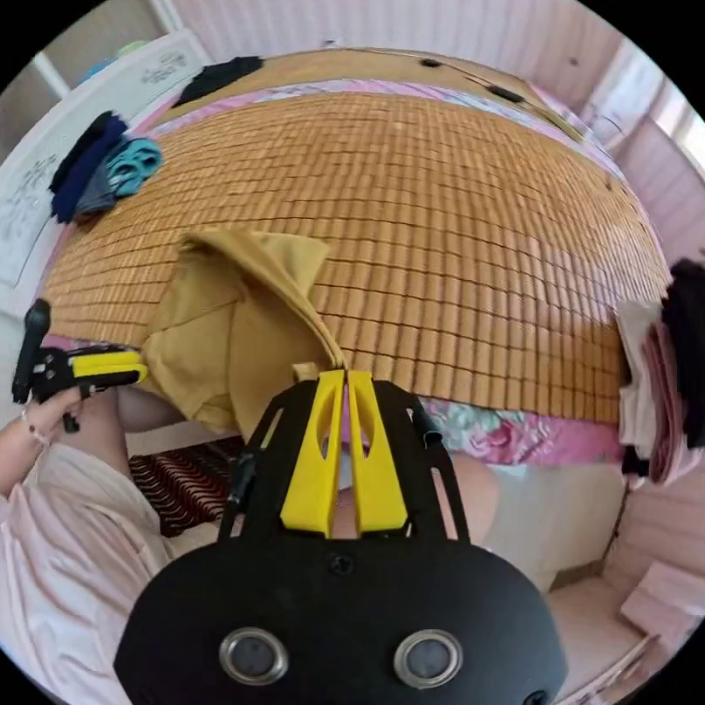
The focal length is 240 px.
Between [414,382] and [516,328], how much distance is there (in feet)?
0.61

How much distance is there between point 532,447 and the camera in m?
0.30

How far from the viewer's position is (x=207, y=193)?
450 mm

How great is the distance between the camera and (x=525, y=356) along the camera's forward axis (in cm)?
31.7

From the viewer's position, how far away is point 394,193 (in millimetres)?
401

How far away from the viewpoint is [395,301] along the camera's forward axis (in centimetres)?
34.5

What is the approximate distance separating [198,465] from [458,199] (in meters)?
0.76

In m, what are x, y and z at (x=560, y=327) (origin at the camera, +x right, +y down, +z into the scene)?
(0.351, -0.049, 0.327)

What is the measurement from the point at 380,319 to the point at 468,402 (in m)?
0.17

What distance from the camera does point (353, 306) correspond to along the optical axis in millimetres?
346

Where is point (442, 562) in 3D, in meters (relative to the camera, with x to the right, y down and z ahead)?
(0.021, 0.046, 0.040)

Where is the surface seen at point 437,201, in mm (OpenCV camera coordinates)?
(158, -281, 393)

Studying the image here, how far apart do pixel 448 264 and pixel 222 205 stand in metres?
0.47

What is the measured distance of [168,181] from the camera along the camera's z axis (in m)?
0.49

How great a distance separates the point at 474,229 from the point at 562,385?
0.30m

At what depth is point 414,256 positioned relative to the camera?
0.36 meters

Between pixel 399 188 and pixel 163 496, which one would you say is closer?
pixel 163 496

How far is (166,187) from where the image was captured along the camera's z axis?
1.591 feet

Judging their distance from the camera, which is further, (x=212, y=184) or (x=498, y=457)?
(x=212, y=184)

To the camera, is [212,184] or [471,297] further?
[212,184]

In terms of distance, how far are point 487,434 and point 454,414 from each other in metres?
0.06
